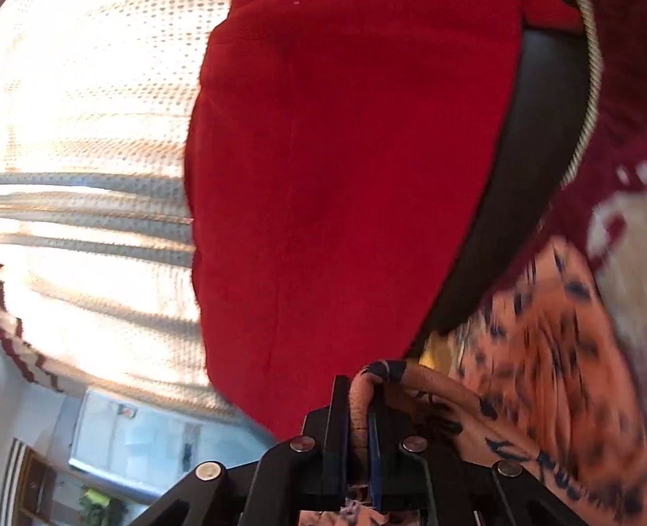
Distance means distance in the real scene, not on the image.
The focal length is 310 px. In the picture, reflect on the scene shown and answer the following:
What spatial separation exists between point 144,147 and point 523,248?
2.816ft

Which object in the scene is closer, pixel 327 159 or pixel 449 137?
pixel 449 137

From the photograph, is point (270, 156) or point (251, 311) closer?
point (270, 156)

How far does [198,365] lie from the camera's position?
1215 mm

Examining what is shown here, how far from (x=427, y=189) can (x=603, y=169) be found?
0.611 ft

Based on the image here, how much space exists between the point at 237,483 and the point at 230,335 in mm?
749

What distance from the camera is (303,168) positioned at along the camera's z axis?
40.1cm

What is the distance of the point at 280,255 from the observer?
50.5 cm

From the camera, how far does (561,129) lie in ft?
0.670

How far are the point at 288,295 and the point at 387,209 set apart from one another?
26.0cm

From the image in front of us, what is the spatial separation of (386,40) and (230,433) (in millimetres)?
1706

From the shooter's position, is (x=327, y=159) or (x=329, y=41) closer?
(x=329, y=41)

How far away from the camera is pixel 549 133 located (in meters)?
0.212

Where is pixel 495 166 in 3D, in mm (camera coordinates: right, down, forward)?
(164, -100, 259)

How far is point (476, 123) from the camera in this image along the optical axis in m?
0.252

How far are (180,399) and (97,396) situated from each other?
0.572 m

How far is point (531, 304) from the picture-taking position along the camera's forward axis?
21.1 cm

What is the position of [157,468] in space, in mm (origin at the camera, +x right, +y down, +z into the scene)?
(-891, 999, 1152)

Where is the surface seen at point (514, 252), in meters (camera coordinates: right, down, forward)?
(0.196, -0.016, 0.276)

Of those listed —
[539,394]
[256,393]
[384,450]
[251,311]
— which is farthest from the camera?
[256,393]

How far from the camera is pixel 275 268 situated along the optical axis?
1.728 feet

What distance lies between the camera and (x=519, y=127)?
22.7cm

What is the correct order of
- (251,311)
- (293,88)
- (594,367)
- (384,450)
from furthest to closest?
(251,311), (293,88), (594,367), (384,450)
